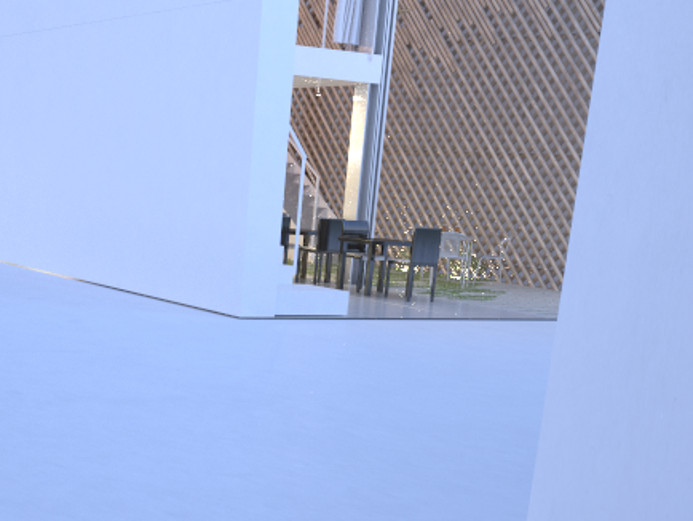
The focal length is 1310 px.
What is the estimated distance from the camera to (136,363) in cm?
466

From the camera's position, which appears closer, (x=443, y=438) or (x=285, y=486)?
(x=285, y=486)

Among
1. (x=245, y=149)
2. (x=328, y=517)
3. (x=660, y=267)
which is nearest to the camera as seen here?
(x=660, y=267)

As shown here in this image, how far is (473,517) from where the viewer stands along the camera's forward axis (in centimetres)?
275

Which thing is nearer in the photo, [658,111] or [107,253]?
[658,111]

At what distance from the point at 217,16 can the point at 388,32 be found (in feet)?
8.33

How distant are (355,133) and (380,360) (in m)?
4.03

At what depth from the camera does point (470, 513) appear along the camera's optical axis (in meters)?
2.78

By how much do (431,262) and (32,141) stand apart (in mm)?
2616

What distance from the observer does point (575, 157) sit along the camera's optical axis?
10.1 meters

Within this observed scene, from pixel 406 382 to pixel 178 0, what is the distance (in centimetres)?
305

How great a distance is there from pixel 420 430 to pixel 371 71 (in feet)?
18.1

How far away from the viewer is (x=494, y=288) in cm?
976

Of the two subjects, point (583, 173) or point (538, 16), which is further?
point (538, 16)

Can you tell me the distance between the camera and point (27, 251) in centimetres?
870

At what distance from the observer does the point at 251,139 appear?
21.1 feet

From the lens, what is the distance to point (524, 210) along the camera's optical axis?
10.4 metres

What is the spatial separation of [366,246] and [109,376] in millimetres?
4524

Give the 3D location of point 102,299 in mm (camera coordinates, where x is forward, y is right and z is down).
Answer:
(6948, -1252, 191)

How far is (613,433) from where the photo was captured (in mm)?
1745

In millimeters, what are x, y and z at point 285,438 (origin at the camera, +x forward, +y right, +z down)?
(3461, -154, 452)

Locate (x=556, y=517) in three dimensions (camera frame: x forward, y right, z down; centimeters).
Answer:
(181, 29, 34)

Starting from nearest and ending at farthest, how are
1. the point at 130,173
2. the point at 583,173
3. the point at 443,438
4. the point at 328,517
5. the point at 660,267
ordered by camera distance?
the point at 660,267 < the point at 583,173 < the point at 328,517 < the point at 443,438 < the point at 130,173
